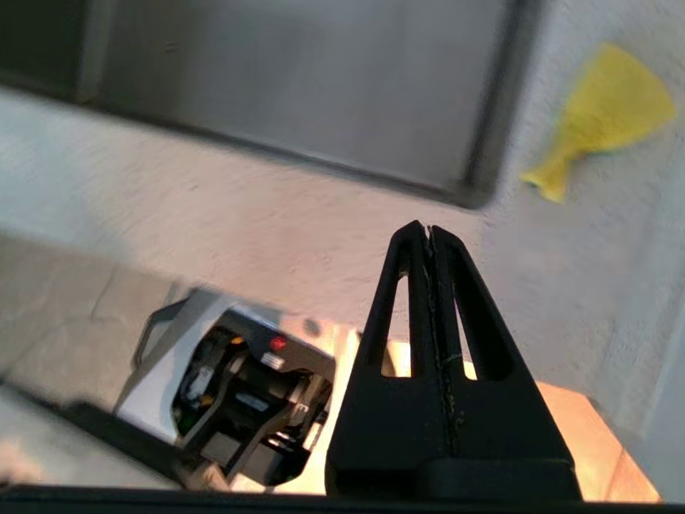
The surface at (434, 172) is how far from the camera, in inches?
20.2 inches
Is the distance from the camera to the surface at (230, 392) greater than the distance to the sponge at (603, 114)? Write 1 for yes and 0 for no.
1
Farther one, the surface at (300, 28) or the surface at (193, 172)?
The surface at (300, 28)
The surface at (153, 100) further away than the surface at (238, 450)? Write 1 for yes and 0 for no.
0
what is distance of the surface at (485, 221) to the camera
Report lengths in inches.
12.0 inches
